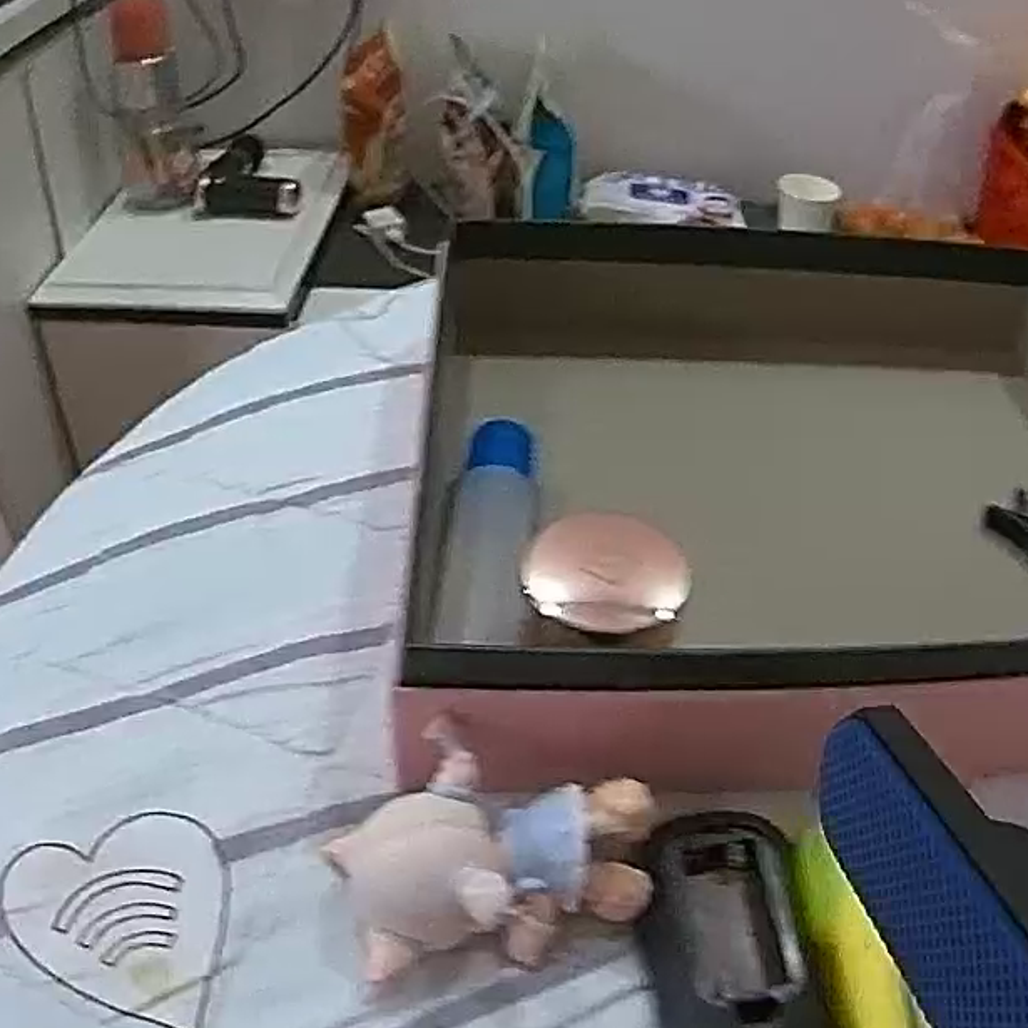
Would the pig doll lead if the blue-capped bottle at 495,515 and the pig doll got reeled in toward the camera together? yes
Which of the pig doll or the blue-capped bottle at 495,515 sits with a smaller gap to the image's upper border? the blue-capped bottle
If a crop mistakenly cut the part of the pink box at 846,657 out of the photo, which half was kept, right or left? left
